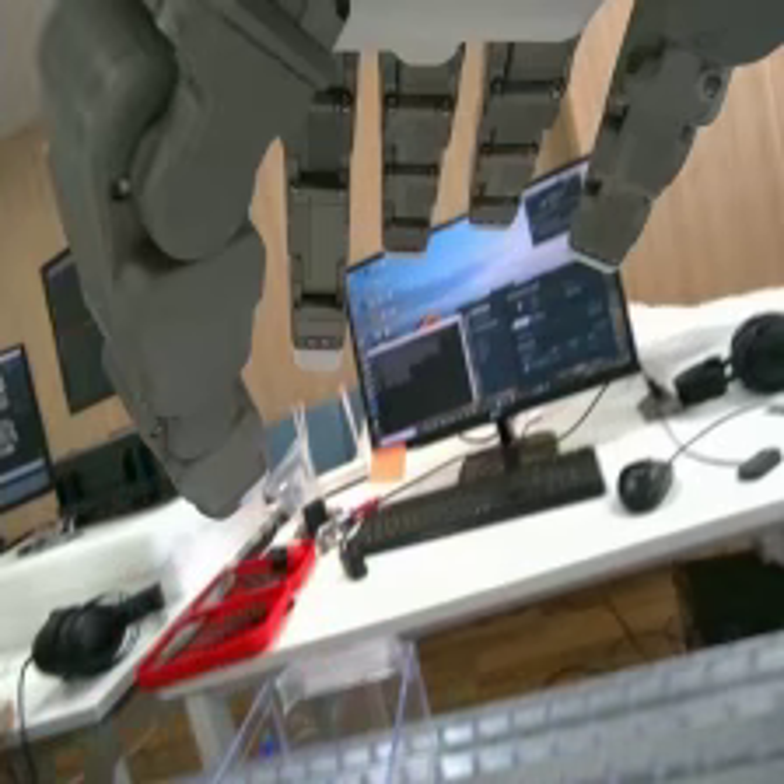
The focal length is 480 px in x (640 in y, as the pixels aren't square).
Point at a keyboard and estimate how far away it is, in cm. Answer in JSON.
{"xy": [572, 477], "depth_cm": 77.2}
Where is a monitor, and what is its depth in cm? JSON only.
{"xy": [488, 323], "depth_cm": 93.5}
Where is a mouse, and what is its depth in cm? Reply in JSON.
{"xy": [642, 484], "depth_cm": 63.0}
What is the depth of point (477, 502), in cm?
82.6
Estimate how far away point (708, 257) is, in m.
2.15
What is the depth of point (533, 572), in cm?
61.1
